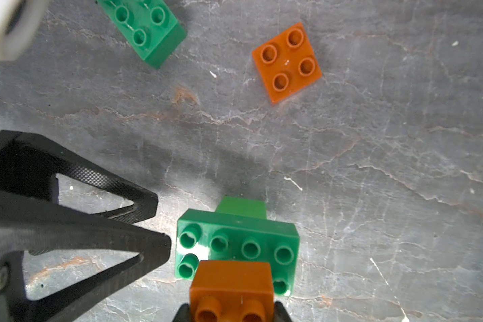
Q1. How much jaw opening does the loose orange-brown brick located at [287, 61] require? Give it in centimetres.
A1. 3.3 cm.

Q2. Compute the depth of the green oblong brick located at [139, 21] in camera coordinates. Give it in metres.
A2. 0.140 m.

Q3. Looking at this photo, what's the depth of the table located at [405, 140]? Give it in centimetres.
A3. 15.0 cm.

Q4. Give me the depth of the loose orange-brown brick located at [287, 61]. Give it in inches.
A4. 5.2 in.

